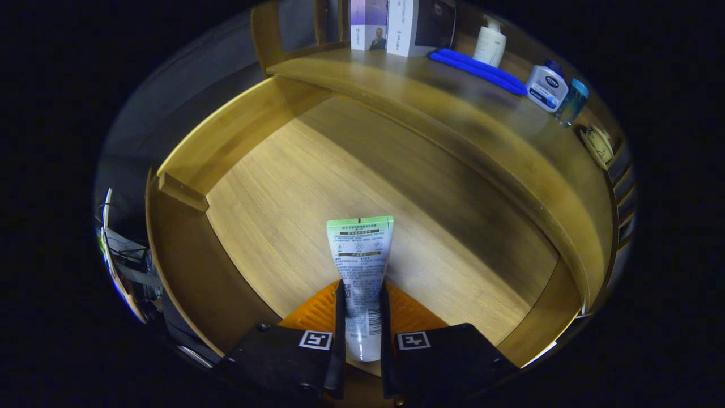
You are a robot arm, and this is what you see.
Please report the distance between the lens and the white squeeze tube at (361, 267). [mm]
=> 118 millimeters
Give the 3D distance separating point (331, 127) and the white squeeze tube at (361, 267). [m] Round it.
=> 0.22 meters
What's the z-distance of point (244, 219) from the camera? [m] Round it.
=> 0.19 meters
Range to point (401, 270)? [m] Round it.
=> 0.17 meters
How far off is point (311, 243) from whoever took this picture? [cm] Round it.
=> 18 centimeters
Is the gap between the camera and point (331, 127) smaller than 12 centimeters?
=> No
